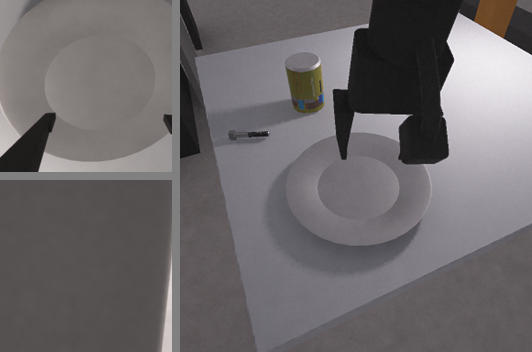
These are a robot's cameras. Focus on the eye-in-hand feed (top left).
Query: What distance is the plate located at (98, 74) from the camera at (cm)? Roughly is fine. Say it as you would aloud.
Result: twenty-six centimetres
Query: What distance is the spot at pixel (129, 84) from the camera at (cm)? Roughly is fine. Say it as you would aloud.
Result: twenty-seven centimetres
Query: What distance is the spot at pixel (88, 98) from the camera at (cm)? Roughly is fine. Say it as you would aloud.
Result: twenty-eight centimetres
